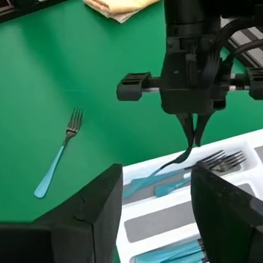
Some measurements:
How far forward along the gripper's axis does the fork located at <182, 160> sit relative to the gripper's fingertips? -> About 26.4 cm along the axis.
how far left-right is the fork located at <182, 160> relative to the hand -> About 7.1 cm to the right, I think.
